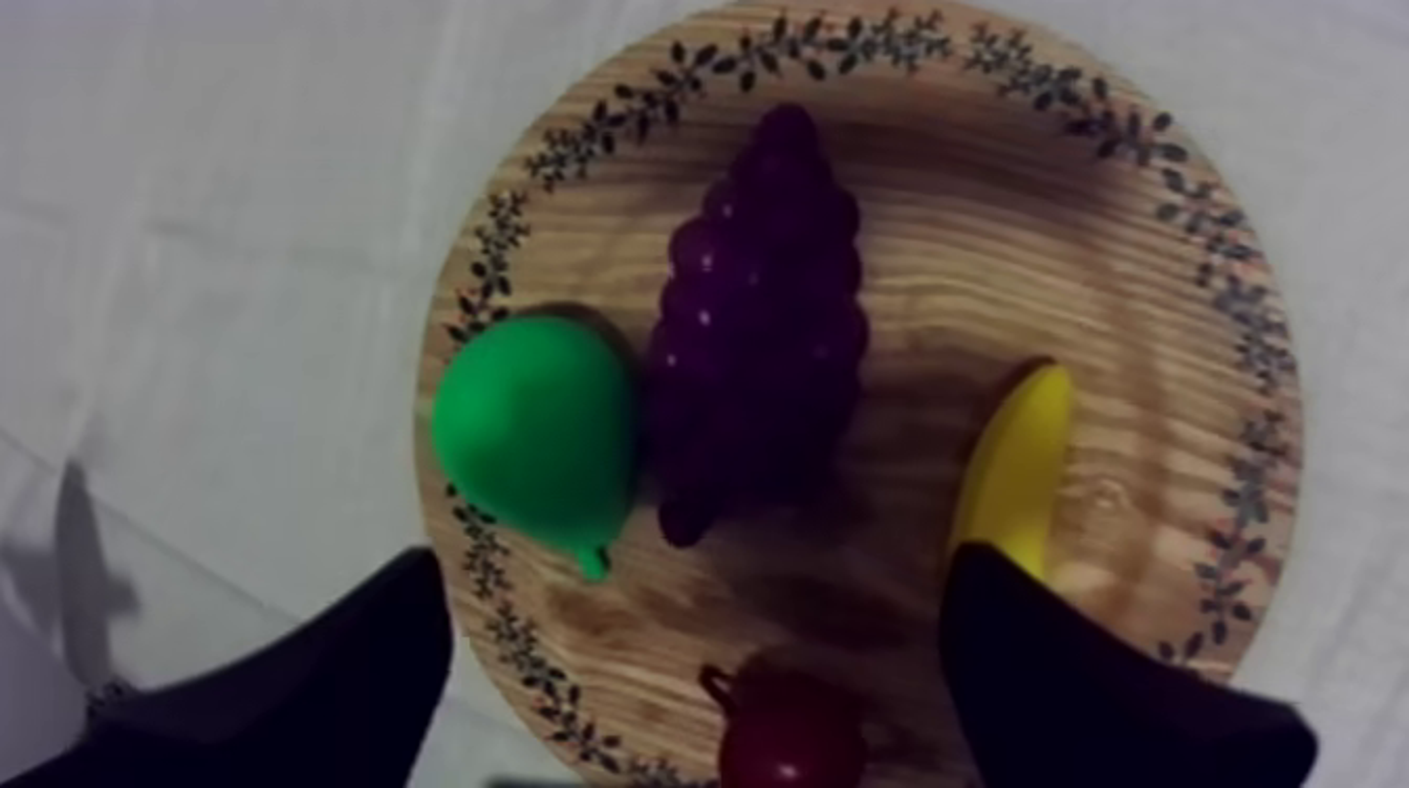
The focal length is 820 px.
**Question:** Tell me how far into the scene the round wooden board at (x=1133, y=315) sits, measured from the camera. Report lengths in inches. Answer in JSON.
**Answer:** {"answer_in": 9.0}

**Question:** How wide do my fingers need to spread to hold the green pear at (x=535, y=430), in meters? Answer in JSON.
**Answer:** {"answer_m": 0.070}

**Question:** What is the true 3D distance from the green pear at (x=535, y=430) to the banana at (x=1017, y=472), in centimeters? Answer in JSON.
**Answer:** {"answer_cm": 13.8}

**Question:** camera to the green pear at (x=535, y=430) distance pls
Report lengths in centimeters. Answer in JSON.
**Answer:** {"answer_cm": 23.0}

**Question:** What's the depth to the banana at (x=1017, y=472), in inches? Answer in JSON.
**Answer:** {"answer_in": 8.6}

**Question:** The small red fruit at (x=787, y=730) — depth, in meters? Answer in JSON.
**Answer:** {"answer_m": 0.230}

